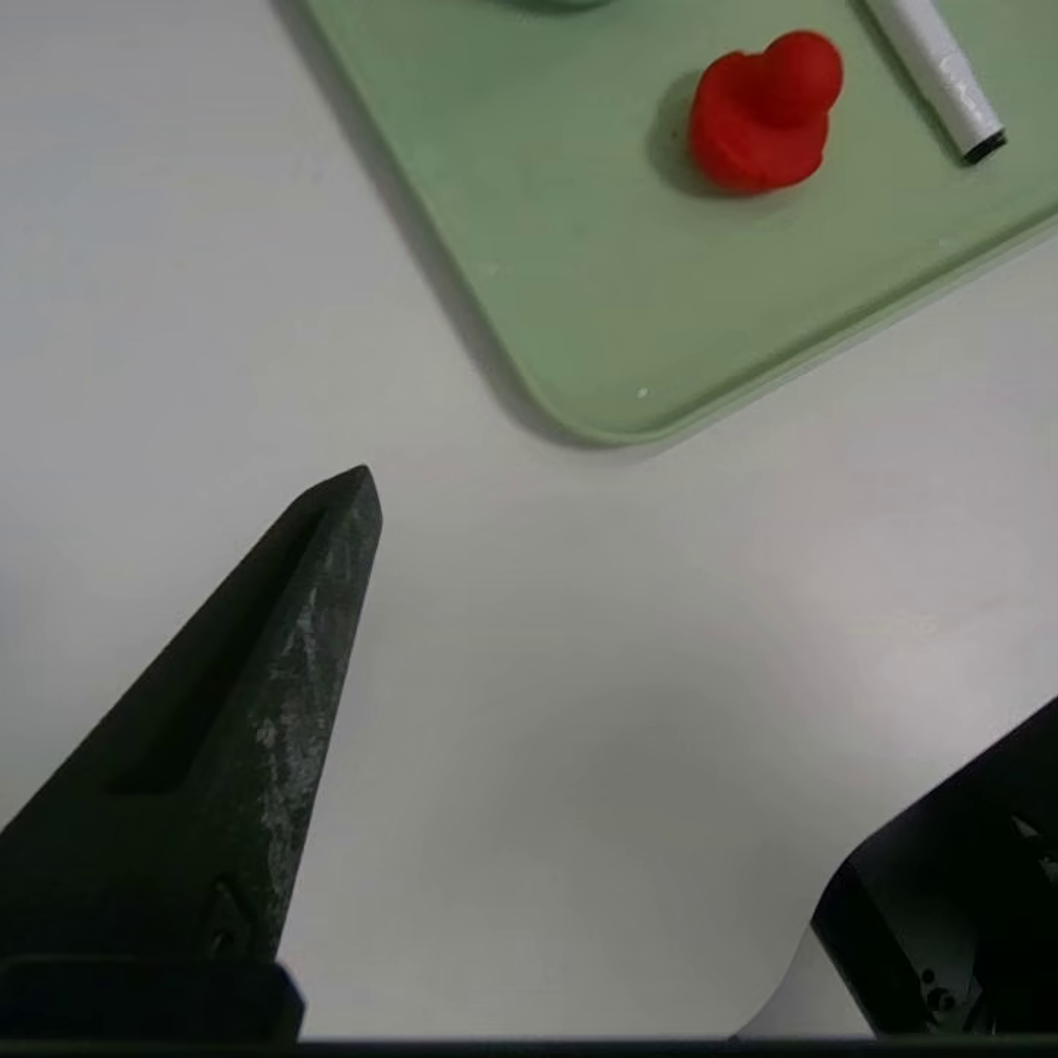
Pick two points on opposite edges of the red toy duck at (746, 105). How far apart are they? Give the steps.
Actual size ~ 4.3 cm
Edge pixels: (696, 93), (827, 126)
Size in pixels = sqrt((827 - 696)**2 + (126 - 93)**2) = 135 px
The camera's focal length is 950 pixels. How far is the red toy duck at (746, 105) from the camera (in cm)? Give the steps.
Depth = focal length * actual size / size in pixels = 950 * 4.3 / 135 = 30.3 cm
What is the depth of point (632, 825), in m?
0.28
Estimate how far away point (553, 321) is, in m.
0.29
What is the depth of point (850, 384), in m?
0.32
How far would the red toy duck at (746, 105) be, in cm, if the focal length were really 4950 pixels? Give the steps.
Depth = focal length * actual size / size in pixels = 4950 * 4.3 / 135 = 157.7 cm
